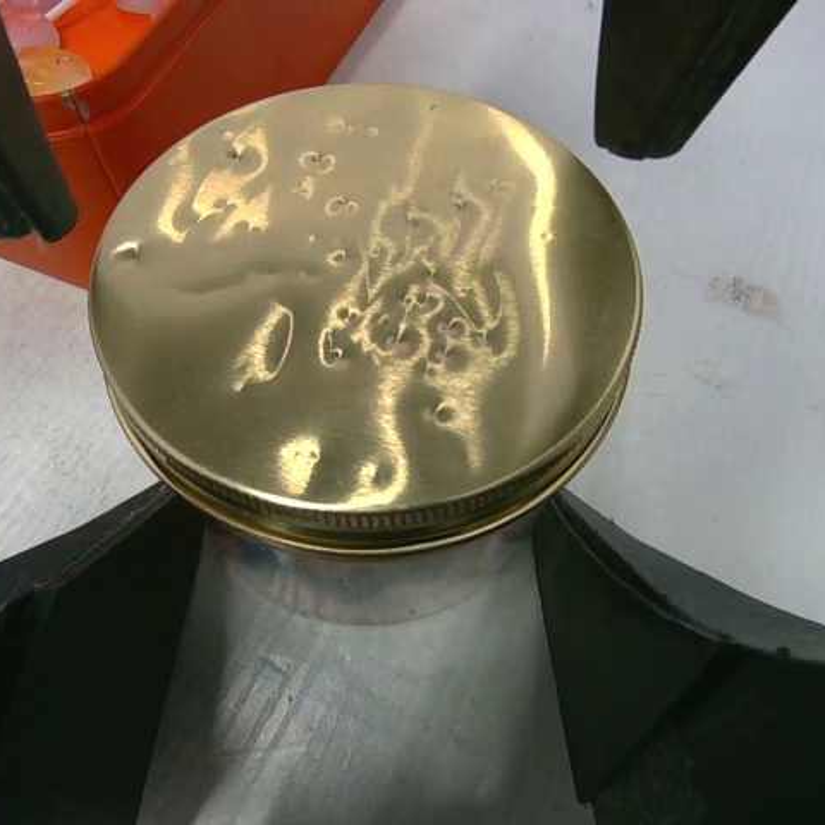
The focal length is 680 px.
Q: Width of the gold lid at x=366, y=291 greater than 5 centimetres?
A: Yes.
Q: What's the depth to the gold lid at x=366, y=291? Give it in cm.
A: About 9.7 centimetres.
